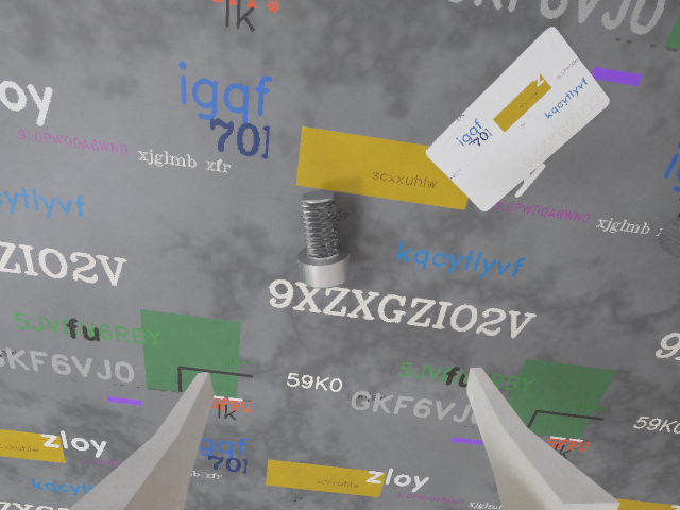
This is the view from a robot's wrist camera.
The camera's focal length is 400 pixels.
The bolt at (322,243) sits 23 centimeters from the camera.
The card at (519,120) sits 22 centimeters from the camera.
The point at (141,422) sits 33 centimeters from the camera.
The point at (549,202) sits 24 centimeters from the camera.
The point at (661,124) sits 22 centimeters from the camera.
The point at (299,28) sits 20 centimeters from the camera.
